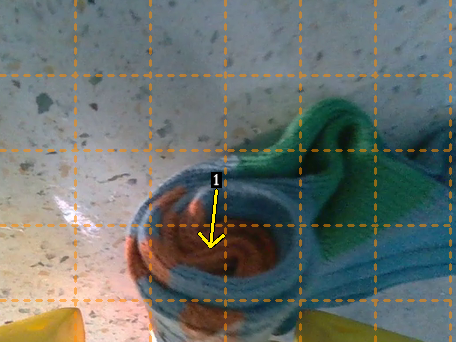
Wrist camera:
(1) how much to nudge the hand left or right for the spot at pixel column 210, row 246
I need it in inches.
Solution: 0.2 inches to the right.
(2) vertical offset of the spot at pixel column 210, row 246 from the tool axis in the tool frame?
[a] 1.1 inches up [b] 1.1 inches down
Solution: [a]
